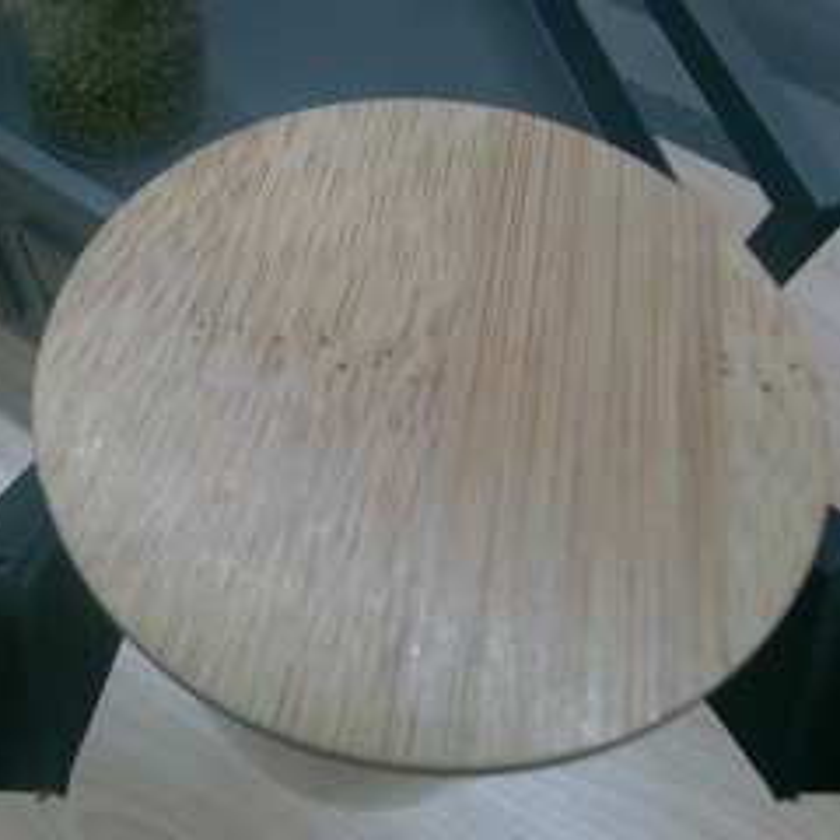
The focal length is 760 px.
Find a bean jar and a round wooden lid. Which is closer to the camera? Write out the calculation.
Bean jar: at (113, 64), depth: about 21.4 cm
Round wooden lid: at (432, 414), depth: about 6.2 cm
Compare the depths: 6.2 < 21.4
Closer to the camera: round wooden lid
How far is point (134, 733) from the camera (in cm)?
27.4
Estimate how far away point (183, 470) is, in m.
0.06
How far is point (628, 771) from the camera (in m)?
0.28
